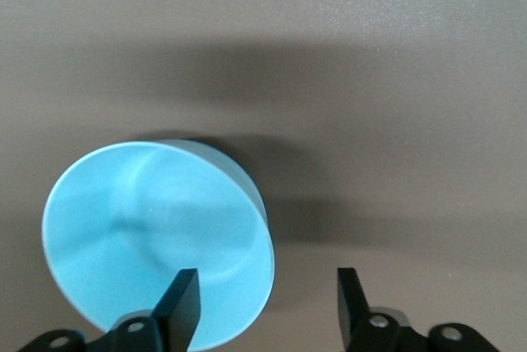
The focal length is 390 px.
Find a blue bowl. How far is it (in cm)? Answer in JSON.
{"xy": [141, 211], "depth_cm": 23.7}
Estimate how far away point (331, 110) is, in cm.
21.1
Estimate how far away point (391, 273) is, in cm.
23.8
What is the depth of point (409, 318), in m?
0.246
